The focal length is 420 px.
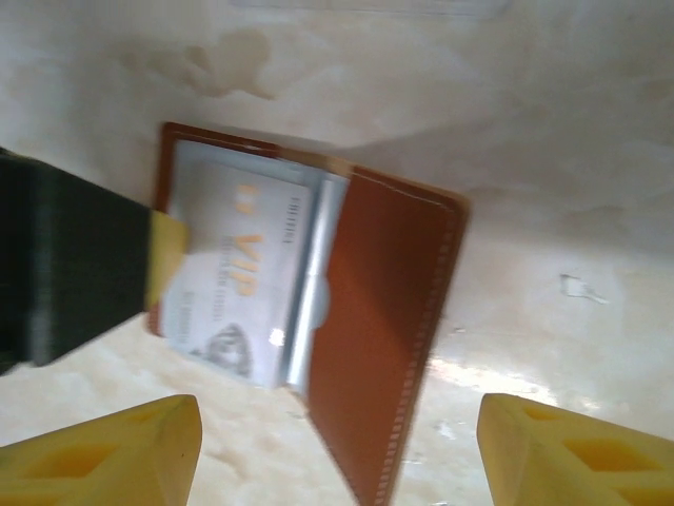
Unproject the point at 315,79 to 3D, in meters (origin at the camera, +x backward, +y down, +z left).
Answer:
(-0.161, -0.069, 0.008)

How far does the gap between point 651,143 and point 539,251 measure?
47 mm

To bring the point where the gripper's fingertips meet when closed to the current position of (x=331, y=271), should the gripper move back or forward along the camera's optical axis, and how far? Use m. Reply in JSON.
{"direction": "forward", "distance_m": 0.065}

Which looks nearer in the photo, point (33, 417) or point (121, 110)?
point (121, 110)

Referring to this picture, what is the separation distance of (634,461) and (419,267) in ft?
0.246

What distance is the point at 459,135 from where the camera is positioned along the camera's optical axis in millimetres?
149

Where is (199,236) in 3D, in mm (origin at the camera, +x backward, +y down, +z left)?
(-180, -9, 60)

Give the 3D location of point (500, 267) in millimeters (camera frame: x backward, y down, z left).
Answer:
(-154, 4, -61)

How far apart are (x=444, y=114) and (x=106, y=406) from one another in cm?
23.8

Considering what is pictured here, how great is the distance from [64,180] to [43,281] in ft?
0.097

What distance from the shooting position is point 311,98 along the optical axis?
0.536 feet

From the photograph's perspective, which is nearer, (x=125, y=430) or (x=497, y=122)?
(x=125, y=430)

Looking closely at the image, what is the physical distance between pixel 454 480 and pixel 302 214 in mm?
130

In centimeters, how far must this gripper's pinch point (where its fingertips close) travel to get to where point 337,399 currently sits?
6.6

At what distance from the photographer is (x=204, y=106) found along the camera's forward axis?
0.587ft

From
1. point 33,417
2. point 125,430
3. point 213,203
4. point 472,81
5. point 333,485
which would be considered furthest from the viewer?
point 33,417

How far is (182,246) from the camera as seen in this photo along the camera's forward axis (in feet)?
0.573

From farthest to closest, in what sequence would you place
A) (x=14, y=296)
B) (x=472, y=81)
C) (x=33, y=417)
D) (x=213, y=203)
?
(x=33, y=417), (x=213, y=203), (x=472, y=81), (x=14, y=296)

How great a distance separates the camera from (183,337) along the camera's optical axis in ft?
0.635

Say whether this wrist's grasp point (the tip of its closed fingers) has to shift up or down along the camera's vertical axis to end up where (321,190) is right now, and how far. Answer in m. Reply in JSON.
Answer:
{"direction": "up", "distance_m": 0.061}

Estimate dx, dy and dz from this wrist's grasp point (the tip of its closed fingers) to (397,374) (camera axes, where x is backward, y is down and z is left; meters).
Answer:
(-0.042, 0.003, -0.019)

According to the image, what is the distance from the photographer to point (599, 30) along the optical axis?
0.425 feet

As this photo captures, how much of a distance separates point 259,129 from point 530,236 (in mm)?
114

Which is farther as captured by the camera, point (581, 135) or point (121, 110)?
point (121, 110)

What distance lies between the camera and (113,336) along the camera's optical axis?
8.84 inches

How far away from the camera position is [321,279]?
16.2 cm

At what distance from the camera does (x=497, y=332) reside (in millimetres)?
159
